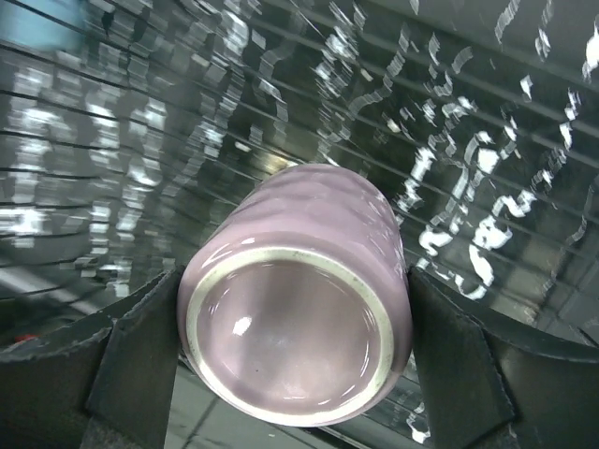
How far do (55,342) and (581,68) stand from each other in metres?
0.356

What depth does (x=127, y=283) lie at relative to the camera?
0.394 meters

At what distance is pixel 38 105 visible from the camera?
1.294 ft

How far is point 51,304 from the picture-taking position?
420mm

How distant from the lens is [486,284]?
30.6 cm

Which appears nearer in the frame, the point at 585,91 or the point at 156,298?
the point at 156,298

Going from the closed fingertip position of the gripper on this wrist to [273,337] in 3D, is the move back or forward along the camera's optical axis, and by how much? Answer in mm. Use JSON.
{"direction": "back", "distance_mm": 28}

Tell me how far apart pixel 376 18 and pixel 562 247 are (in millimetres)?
239

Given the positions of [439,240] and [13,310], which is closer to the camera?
[439,240]

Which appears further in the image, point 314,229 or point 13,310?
point 13,310

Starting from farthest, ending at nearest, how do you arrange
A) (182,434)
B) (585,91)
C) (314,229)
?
(182,434)
(585,91)
(314,229)

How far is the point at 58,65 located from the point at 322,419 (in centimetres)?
44.0

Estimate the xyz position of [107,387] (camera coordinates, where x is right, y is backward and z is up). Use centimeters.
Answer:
(-4.3, -7.9, -3.5)

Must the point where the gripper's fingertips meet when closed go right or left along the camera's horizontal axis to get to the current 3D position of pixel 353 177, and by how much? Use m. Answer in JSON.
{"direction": "right", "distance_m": 0.025}

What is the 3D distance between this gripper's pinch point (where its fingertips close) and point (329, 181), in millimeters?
41

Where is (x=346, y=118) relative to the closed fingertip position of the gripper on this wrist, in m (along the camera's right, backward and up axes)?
(0.039, -0.168, 0.115)

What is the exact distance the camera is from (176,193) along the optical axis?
367 millimetres

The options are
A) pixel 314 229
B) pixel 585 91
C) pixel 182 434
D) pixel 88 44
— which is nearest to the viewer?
pixel 314 229

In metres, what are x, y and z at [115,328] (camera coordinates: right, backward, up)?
(-0.044, -0.085, -0.024)

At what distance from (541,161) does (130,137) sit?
14.79 inches

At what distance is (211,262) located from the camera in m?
0.112

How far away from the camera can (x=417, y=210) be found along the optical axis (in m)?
0.312

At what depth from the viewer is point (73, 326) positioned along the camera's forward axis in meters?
0.088

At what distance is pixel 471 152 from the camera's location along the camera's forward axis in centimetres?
29.7

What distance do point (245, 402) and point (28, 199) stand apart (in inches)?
16.57

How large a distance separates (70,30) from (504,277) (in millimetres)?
456

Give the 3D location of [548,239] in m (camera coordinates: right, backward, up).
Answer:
(0.197, -0.290, -0.009)
